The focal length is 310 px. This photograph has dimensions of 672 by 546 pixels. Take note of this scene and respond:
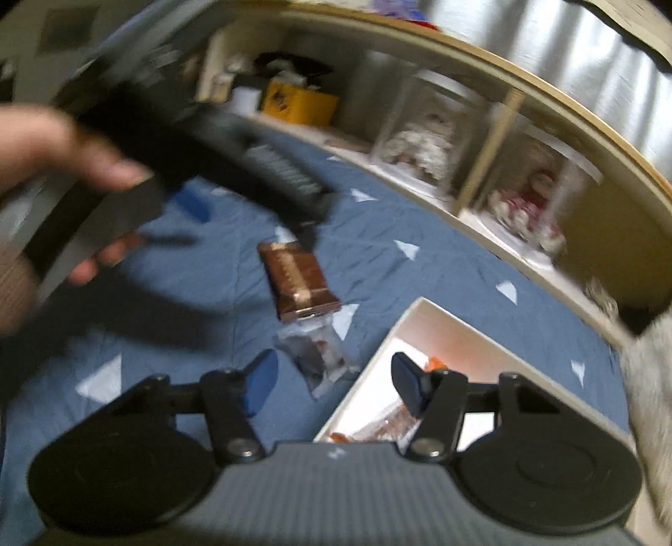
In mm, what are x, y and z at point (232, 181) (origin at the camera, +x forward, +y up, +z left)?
(127, 45, 46)

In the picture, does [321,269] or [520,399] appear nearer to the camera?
[520,399]

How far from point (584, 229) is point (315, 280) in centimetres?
68.9

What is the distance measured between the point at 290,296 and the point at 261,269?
0.151ft

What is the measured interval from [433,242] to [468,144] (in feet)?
0.766

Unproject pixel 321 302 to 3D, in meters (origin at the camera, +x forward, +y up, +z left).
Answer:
(0.268, -0.015, 0.012)

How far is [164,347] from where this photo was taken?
198 millimetres

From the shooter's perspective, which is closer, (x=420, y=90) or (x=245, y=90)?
(x=420, y=90)

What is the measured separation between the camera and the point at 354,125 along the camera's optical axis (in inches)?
30.91

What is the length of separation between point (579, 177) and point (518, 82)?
7.33 inches

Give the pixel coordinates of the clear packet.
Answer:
[316, 352]

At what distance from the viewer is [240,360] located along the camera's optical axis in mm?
216

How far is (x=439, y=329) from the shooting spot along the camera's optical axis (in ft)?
0.855

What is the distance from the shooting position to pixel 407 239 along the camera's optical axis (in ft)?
1.311

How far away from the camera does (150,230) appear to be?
265mm

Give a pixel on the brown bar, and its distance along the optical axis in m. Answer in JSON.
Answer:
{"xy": [297, 279], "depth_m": 0.271}

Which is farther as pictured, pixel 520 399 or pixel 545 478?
pixel 520 399

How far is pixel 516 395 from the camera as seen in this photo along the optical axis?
7.6cm

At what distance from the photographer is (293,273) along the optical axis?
276 millimetres
